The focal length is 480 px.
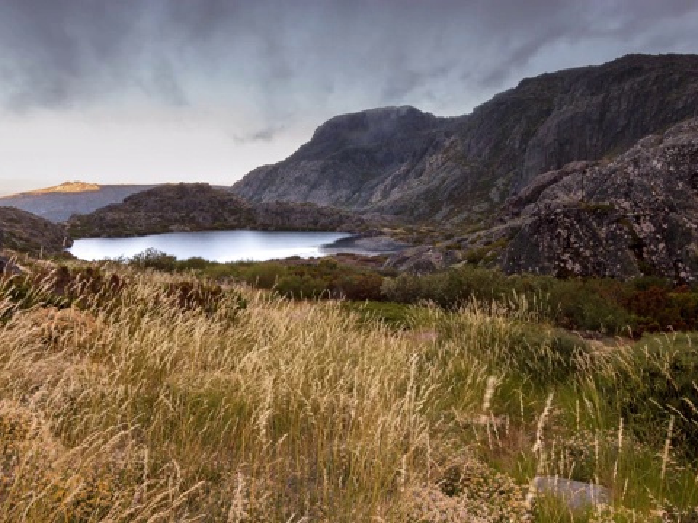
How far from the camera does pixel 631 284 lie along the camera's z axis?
49.5 ft

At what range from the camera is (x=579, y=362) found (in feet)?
23.3

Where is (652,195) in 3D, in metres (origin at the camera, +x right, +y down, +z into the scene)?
(11.45, -2.50, 17.85)

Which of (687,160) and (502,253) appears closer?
(687,160)

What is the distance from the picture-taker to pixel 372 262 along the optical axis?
5151cm

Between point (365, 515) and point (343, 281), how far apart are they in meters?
16.4

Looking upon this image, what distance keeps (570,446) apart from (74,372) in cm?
523

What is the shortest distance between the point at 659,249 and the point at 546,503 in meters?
16.0

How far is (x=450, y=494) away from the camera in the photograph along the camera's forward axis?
13.5 ft

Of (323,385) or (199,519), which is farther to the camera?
(323,385)

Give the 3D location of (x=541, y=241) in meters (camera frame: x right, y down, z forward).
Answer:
(7.47, -0.76, 18.43)

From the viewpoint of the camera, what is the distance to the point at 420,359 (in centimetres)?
828

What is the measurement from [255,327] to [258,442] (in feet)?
15.6

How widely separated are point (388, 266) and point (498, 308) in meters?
23.6

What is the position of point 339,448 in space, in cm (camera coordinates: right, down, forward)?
(-8, 168, 432)

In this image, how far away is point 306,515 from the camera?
3.13m

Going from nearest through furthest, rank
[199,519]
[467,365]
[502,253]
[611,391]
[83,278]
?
[199,519]
[611,391]
[467,365]
[83,278]
[502,253]

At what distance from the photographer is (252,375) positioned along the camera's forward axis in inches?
205

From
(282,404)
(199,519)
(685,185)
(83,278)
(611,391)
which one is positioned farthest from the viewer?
(685,185)

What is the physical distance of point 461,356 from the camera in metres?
8.76

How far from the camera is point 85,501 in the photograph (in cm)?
315

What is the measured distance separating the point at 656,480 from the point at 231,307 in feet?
28.9

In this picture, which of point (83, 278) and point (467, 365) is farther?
point (83, 278)
